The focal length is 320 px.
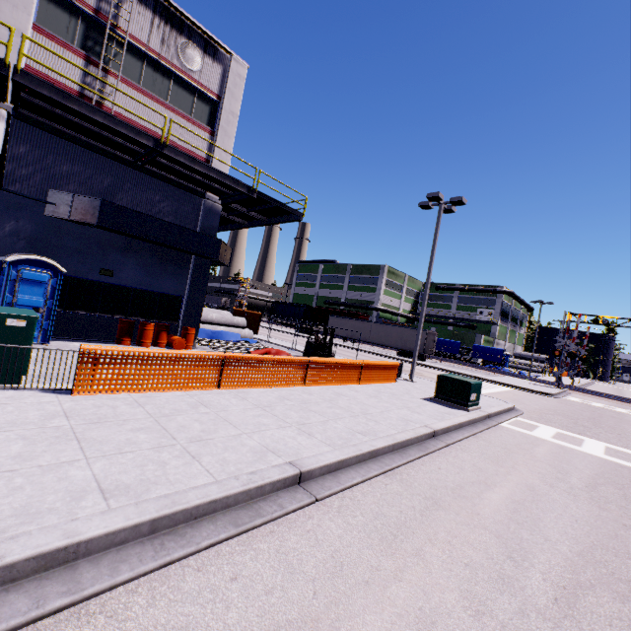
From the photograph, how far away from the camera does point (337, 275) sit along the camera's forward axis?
6662cm

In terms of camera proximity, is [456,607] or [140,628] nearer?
[140,628]

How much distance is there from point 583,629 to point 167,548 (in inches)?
170

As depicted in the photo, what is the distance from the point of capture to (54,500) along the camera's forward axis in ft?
10.9

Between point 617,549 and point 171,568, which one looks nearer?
point 171,568

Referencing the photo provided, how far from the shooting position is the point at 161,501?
3.58 m

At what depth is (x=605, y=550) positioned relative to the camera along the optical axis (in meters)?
4.71

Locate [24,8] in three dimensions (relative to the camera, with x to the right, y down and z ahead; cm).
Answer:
(-988, -1042, 1070)

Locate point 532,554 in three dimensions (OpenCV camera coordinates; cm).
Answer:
(296, 326, 430)

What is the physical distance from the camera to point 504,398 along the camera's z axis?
18.8 metres

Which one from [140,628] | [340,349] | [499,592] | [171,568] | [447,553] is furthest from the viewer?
[340,349]

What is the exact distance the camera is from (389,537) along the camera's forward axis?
13.5ft

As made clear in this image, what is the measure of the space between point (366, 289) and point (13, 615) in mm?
60457

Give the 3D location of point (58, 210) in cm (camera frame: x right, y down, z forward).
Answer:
(-964, -394, 1184)

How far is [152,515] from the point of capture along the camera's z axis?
334cm

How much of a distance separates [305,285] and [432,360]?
3899 cm

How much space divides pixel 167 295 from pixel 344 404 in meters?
10.7

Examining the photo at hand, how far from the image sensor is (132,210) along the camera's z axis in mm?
12633

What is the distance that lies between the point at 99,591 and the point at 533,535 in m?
5.63

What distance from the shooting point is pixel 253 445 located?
18.2 ft

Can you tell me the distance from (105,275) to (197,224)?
4914 mm

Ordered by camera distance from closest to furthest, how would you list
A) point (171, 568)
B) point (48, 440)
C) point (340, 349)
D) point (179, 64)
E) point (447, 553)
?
point (171, 568) → point (447, 553) → point (48, 440) → point (179, 64) → point (340, 349)
